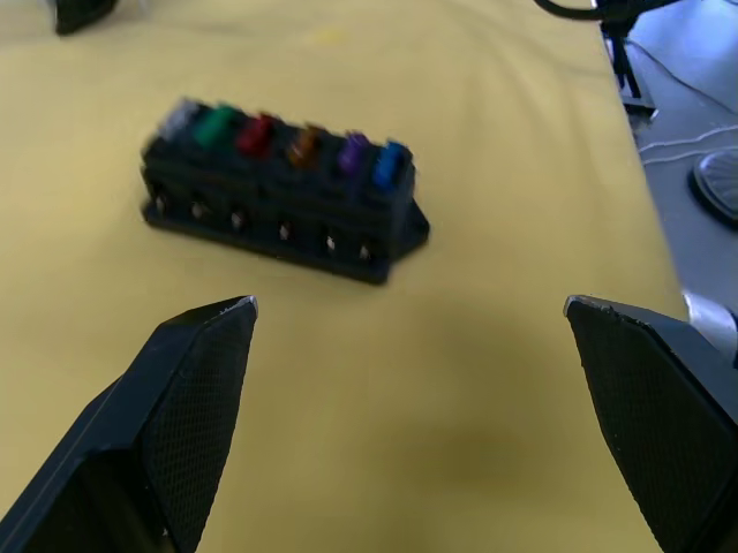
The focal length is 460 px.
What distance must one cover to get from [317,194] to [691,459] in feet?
0.41

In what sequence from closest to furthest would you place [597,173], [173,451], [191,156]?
[173,451], [191,156], [597,173]

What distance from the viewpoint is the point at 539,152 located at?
218 millimetres

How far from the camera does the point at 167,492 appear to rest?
6.1 cm

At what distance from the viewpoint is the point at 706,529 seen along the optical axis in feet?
0.20

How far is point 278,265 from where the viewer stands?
0.17m

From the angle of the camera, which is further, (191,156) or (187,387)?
(191,156)

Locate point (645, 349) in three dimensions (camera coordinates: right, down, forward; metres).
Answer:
(0.046, 0.012, 0.074)

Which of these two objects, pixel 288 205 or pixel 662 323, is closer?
pixel 662 323

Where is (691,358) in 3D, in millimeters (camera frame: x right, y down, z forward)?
(49, 13, 67)

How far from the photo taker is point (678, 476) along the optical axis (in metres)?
0.07

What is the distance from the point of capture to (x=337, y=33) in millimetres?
277

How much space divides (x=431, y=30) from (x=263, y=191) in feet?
0.64

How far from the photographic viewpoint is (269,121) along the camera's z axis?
16.9cm

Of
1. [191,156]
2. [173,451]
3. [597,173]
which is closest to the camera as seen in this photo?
[173,451]

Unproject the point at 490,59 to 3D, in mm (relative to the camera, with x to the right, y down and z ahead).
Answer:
(74, -130, 268)

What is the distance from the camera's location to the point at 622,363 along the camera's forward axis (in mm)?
80

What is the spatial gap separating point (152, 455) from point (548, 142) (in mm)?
222

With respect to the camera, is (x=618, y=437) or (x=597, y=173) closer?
(x=618, y=437)

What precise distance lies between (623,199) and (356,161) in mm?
128

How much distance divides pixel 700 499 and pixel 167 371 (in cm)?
7.7

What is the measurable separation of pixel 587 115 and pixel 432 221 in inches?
4.90

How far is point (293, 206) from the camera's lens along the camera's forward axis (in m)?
0.16
